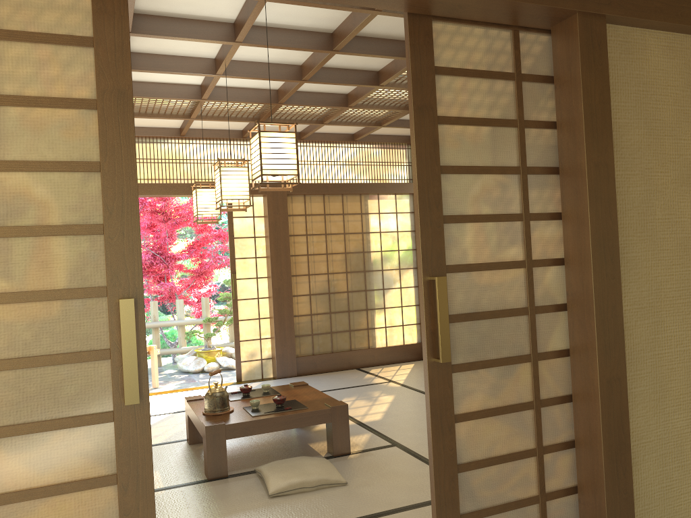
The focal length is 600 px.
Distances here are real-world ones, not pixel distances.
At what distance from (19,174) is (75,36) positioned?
1.40 ft

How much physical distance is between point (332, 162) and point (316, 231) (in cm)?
91

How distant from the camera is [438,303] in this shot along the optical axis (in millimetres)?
2084

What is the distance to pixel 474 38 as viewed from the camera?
7.34ft

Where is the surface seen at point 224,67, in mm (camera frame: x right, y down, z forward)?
(-930, -1474, 4595)

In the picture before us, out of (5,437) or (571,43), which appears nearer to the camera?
(5,437)

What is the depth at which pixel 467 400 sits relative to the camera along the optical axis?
2.18m

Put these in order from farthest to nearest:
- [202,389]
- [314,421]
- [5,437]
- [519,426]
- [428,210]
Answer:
[202,389] → [314,421] → [519,426] → [428,210] → [5,437]

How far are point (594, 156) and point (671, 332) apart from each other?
2.62 feet

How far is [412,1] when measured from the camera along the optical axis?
2.02 metres

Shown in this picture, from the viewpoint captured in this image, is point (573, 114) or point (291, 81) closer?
point (573, 114)

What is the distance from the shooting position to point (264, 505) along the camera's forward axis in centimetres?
340

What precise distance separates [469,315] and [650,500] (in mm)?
1050

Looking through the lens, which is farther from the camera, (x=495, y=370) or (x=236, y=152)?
(x=236, y=152)

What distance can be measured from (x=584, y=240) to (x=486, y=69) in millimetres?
738

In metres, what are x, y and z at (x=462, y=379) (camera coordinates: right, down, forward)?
(0.43, 0.44, 2.18)

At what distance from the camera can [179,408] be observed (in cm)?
592

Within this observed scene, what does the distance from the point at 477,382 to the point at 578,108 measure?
1.08 metres

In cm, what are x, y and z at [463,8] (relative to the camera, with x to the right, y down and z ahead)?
(41, -88, 210)

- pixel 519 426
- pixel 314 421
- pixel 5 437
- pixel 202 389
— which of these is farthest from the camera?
pixel 202 389

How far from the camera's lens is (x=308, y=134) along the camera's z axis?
715cm

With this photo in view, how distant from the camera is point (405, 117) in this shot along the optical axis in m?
6.91

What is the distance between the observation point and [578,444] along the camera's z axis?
2.30 metres
